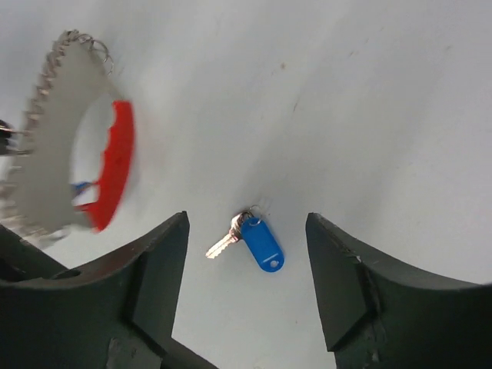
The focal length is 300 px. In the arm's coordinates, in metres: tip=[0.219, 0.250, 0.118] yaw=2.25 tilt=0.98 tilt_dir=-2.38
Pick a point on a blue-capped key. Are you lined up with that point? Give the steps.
Blue-capped key: at (264, 246)
Where the gripper would land if lowered vertically: (264, 217)
Gap right in the image ≈ 0.000 m
Gap up in the image ≈ -0.023 m
Image right, in the arm's axes = (cos(yaw), sin(yaw)) = (cos(2.25), sin(2.25)) = (-0.628, 0.778)
Image up, in the arm's axes = (-sin(yaw), cos(yaw)) = (-0.778, -0.628)
Move = gap right * image right + gap up * image up = 0.000 * (-0.628, 0.778) + (-0.023) * (-0.778, -0.628) = (0.018, 0.014) m
New position = tip + move = (0.219, 0.250) + (0.018, 0.014) = (0.237, 0.264) m
Length of the move = sqrt(0.018^2 + 0.014^2) = 0.023 m
Lined up (within 0.02 m)? 0.023 >= 0.02, so no
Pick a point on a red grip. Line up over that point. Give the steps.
Red grip: at (118, 153)
Where the gripper would land if lowered vertically: (264, 217)
Gap right in the image ≈ -0.116 m
Gap up in the image ≈ 0.052 m
Image right, in the arm's axes = (cos(yaw), sin(yaw)) = (cos(2.25), sin(2.25)) = (-0.628, 0.778)
Image up, in the arm's axes = (-sin(yaw), cos(yaw)) = (-0.778, -0.628)
Move = gap right * image right + gap up * image up = -0.116 * (-0.628, 0.778) + 0.052 * (-0.778, -0.628) = (0.032, -0.123) m
New position = tip + move = (0.219, 0.250) + (0.032, -0.123) = (0.251, 0.127) m
Length of the move = sqrt(0.032^2 + (-0.123)^2) = 0.127 m
Lined up already (within 0.02 m)? 0.127 >= 0.02, so no
